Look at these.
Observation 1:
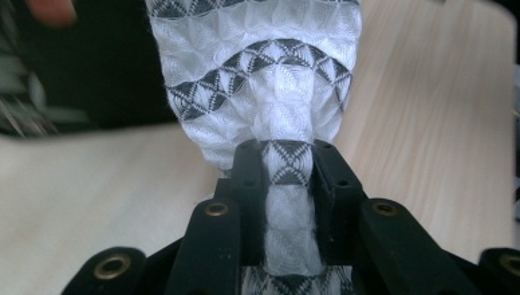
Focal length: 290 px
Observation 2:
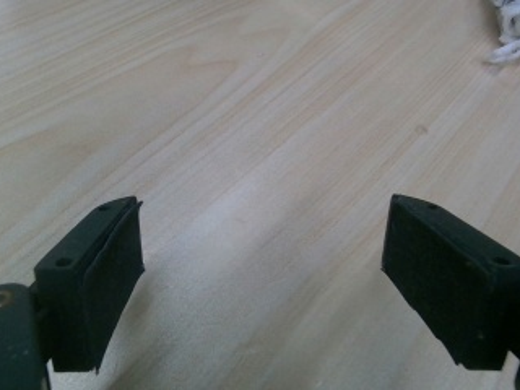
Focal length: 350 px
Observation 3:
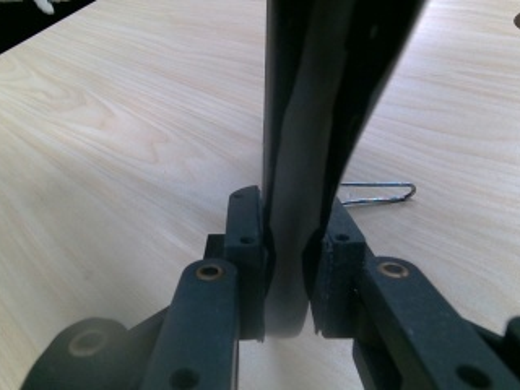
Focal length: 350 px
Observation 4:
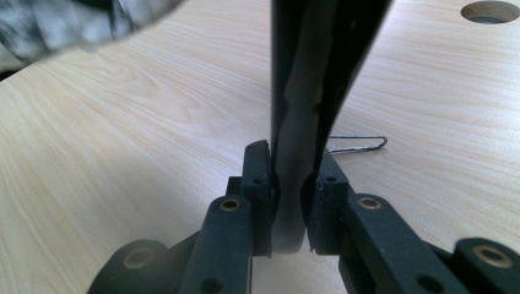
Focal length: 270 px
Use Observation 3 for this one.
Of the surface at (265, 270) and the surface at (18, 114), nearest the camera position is the surface at (265, 270).
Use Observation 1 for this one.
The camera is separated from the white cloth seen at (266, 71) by 87 mm.
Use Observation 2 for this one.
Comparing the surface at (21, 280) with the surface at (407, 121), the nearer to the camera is the surface at (21, 280).
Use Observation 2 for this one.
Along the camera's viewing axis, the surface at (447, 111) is 184 mm out.
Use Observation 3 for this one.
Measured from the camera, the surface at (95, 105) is 327 mm away.
